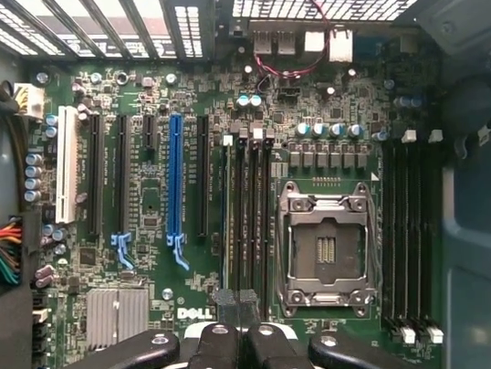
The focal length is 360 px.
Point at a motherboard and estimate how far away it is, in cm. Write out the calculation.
Pixel: (195, 181)
Edge pixels: (42, 214), (439, 210)
Size in pixels = sqrt((439 - 42)**2 + (214 - 210)**2) = 397 px
True size ~ 30.7 cm
Distance from the camera = focal length * true size / size in pixels = 360 * 30.7 / 397 = 27.8 cm
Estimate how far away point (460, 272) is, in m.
0.259
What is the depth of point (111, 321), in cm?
26.6
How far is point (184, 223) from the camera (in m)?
0.278
